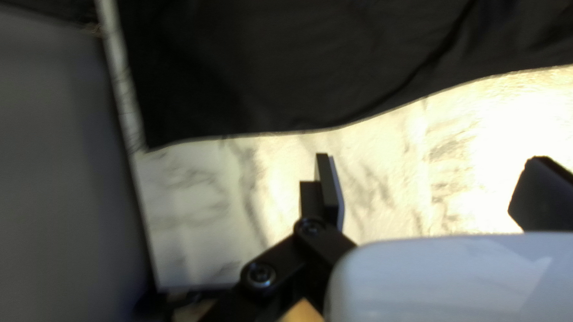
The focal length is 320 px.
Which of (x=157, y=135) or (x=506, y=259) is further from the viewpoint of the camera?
(x=157, y=135)

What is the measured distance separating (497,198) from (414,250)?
469 millimetres

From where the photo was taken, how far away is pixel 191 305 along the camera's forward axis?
544 mm

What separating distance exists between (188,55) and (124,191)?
0.251 metres

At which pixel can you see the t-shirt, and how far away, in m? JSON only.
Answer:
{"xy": [286, 65], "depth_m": 0.464}

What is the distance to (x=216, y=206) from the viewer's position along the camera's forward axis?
1.731 feet

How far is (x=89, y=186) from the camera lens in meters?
0.477

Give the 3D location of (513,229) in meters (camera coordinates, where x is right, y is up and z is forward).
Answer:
(0.324, -0.088, 0.463)

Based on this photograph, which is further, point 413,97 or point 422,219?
point 422,219

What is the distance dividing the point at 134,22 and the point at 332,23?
294 mm

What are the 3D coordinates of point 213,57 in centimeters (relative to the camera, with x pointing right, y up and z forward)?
(-11.0, 16.5, 47.7)

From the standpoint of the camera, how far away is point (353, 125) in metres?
0.468

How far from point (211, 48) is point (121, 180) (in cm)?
26.4

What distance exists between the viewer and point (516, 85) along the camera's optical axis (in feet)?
1.391

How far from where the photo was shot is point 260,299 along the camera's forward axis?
0.291 ft

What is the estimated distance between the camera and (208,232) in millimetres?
539

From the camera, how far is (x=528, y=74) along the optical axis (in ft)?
1.375

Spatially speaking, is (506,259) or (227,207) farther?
(227,207)
